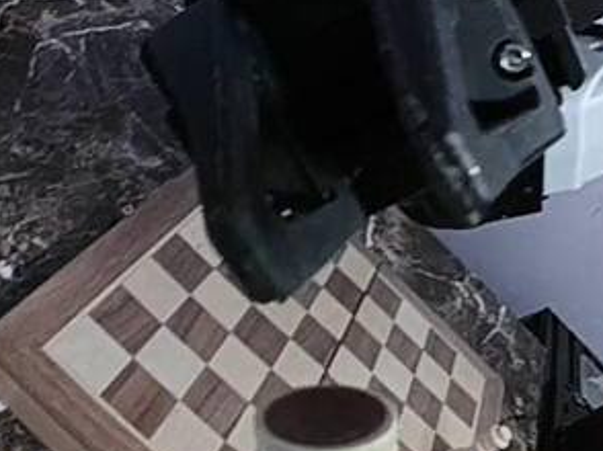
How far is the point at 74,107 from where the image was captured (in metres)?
0.446

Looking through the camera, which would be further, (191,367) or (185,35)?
(191,367)

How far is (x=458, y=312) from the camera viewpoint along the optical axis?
2.002ft

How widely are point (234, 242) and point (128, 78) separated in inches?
17.23

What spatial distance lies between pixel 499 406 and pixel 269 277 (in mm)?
456

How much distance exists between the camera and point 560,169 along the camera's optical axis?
282mm

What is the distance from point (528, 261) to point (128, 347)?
529 millimetres

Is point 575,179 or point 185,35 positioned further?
point 575,179

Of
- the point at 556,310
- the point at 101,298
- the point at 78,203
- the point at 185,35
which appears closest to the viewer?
the point at 185,35

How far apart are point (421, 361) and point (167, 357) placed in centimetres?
20.7

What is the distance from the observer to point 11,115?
0.402 metres

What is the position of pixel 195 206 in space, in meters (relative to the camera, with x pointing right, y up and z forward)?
(-0.064, 0.012, 0.424)

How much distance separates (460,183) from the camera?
9.3 centimetres

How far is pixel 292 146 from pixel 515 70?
0.167 ft

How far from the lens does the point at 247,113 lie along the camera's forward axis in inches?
5.08

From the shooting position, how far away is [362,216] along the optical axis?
0.175 meters

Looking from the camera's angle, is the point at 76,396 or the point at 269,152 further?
the point at 76,396

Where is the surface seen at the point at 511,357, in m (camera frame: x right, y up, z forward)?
(0.194, -0.122, 0.624)

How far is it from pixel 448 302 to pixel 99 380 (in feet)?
1.237

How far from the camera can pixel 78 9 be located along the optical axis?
20.44 inches

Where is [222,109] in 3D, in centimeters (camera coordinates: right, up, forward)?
(-1.4, 2.0, 11.9)

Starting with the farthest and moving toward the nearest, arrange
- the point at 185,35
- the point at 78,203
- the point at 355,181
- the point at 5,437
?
the point at 78,203
the point at 5,437
the point at 355,181
the point at 185,35

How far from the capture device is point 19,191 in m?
0.372
